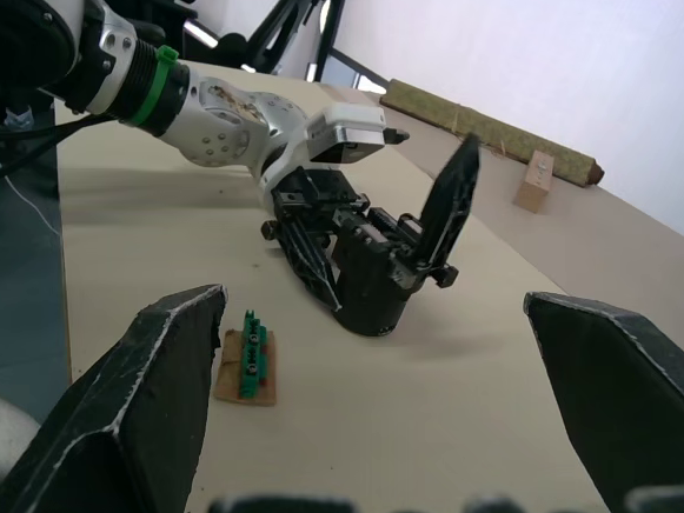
how far away is the point at (117, 280) from the camera in this shot
I need it in m.
Answer: about 0.266 m
Which lies at the greater depth: the point at (651, 125) or the point at (420, 380)?
Answer: the point at (651, 125)
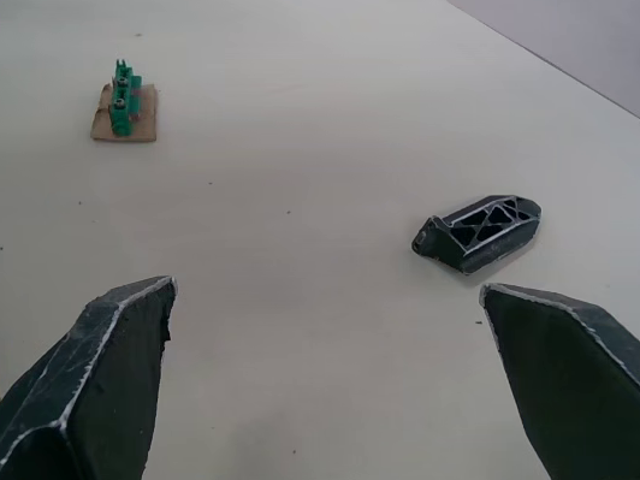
how far away is the point at (546, 226) from the camera in this shot
I need it in m.
Answer: about 0.219 m
Which lies at the greater depth: the point at (560, 92) or the point at (238, 414)?
Answer: the point at (560, 92)
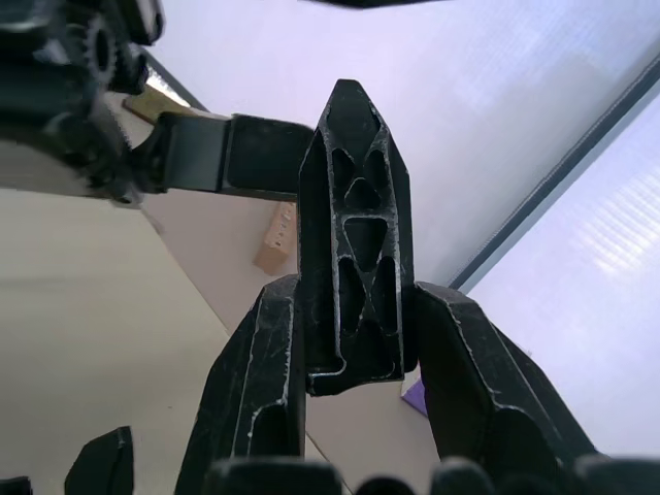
how far away is the point at (112, 469) from the camera in this shot
I need it in m.
Answer: about 0.104 m
Which lies at the greater depth: the point at (578, 149) or the point at (495, 428)?
Answer: the point at (578, 149)
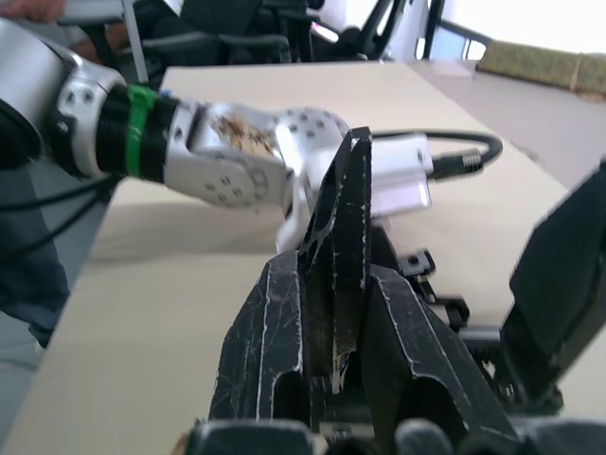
how far away is the point at (477, 84) from the camera in this shot
I need it in m.
Answer: about 0.542 m
Which lies at the greater depth: the point at (519, 343) or the point at (312, 261)?
Answer: the point at (519, 343)
